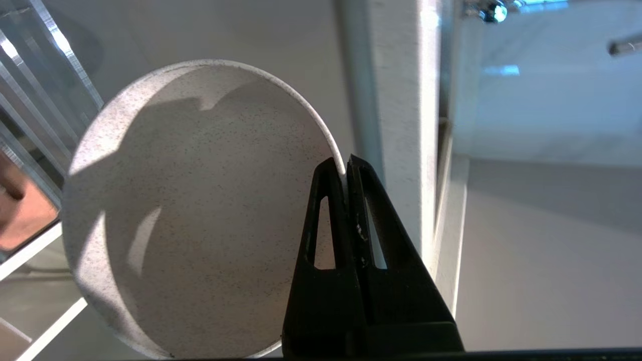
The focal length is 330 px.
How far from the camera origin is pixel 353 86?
0.950 ft

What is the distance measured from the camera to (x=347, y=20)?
0.834 feet

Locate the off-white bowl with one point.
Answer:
(200, 215)

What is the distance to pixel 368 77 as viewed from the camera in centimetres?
27.6

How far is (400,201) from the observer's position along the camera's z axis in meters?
0.35
